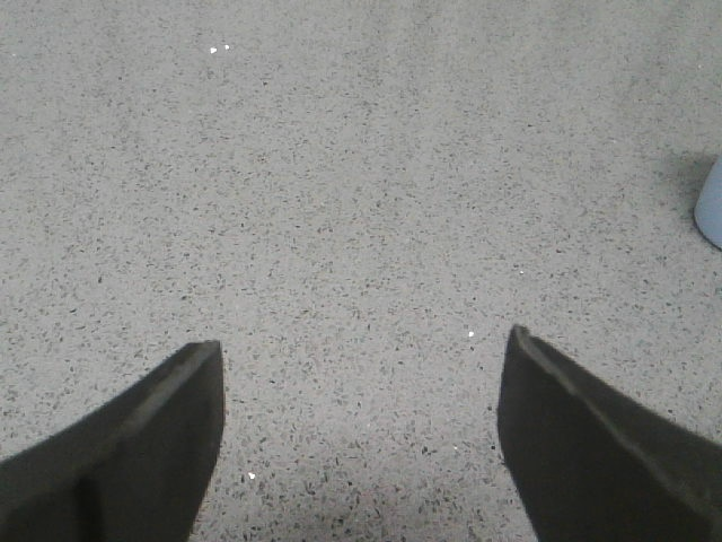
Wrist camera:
The camera depth at the spot at pixel 291,96 is 16.6 in.
The depth of the spot at pixel 23,483 is 2.5 in.
The distance from the camera to the spot at pixel 211,442 is 4.2 in.
The spot at pixel 173,377 lies at roughly 3.7 in from the camera.
